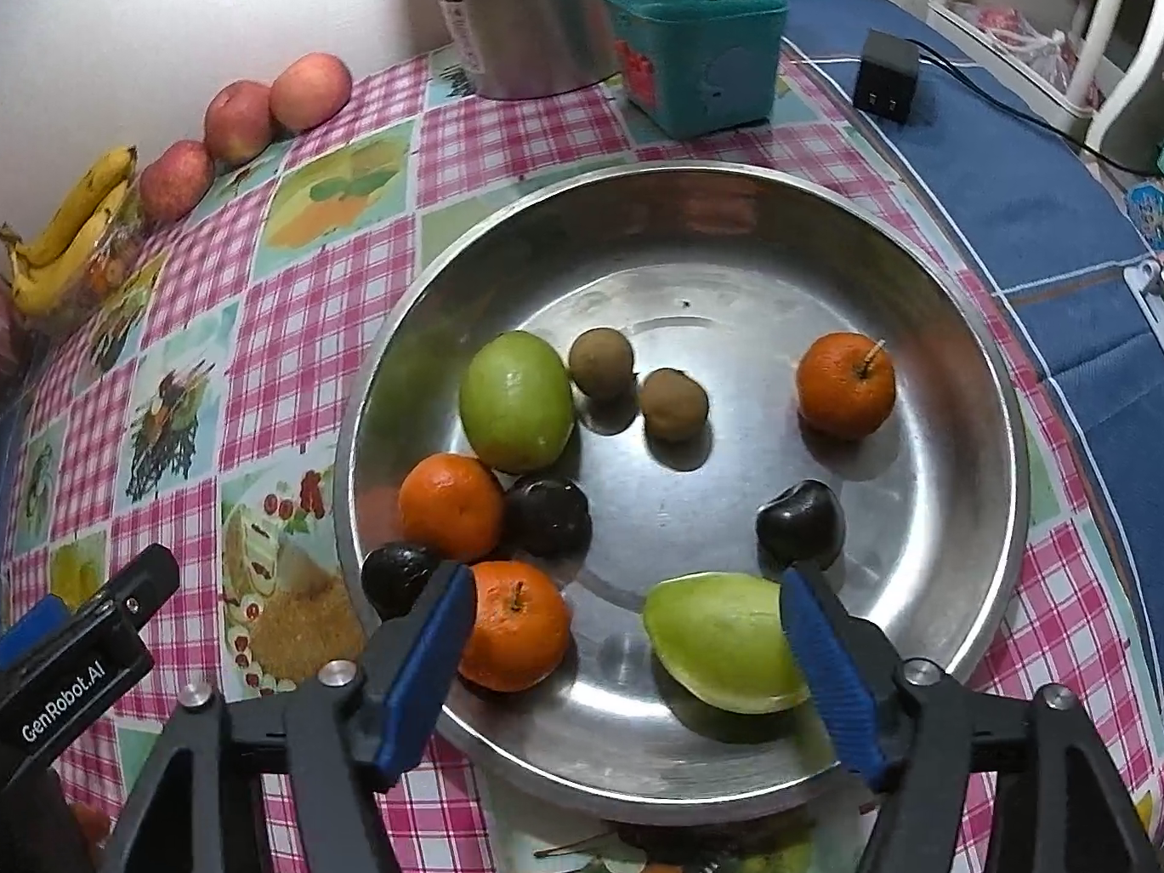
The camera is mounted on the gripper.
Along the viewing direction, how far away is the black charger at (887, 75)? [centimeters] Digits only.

22.0

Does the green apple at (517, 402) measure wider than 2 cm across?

yes

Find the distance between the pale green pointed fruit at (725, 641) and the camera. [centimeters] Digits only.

12.3

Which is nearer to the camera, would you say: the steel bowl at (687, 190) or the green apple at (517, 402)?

green apple

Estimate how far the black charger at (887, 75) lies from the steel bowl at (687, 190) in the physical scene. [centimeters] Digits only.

16.7

